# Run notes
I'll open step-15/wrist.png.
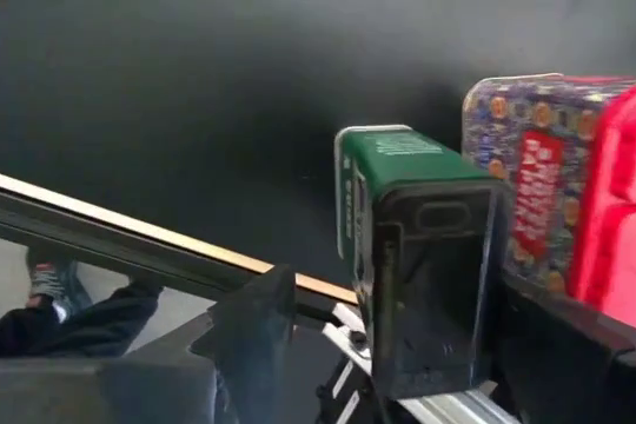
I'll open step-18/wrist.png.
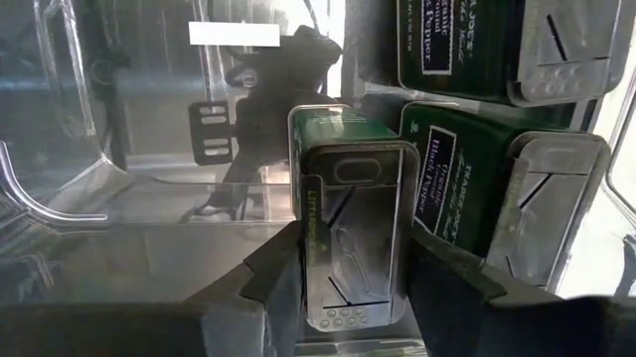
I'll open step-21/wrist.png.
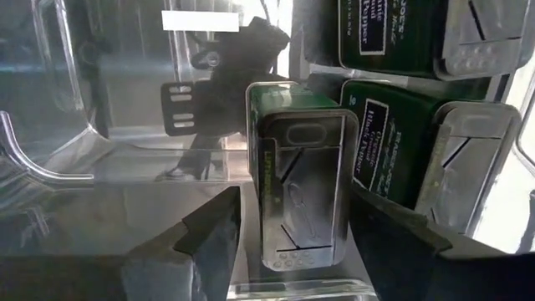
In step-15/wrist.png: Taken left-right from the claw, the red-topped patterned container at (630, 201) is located 6 centimetres right.
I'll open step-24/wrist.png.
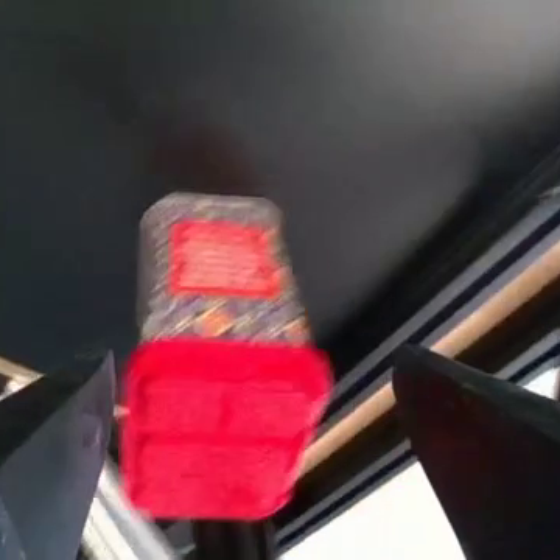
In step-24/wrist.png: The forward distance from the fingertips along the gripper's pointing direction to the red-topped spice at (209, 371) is 1 centimetre.
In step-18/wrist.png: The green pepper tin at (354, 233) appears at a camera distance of 8 centimetres.
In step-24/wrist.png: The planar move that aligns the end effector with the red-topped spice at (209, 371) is 1 centimetre left and 1 centimetre down.
